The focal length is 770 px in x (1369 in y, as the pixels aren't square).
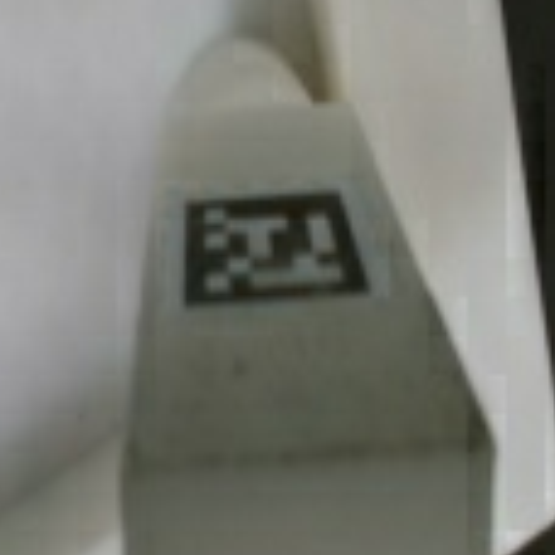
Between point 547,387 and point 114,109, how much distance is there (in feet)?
0.284

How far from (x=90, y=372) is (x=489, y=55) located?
3.35 inches

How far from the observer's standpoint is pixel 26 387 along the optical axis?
15.6 centimetres

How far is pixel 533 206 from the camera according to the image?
16.5cm

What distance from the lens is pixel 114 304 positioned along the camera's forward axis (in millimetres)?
156

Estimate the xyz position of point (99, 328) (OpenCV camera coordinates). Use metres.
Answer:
(-0.036, 0.006, 0.156)

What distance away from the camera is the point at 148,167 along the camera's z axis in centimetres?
15.2

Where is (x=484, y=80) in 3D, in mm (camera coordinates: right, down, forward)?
(35, -19, 131)

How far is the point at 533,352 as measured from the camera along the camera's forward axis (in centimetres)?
14.1

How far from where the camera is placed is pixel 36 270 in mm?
152

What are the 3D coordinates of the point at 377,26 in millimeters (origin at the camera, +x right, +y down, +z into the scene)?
(16, -23, 127)

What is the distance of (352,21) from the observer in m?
0.127

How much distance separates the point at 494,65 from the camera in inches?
5.14

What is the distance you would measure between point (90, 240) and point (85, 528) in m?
0.032

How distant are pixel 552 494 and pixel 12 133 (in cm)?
11.0

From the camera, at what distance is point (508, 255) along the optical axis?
0.137 meters

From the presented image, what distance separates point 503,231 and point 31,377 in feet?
0.306
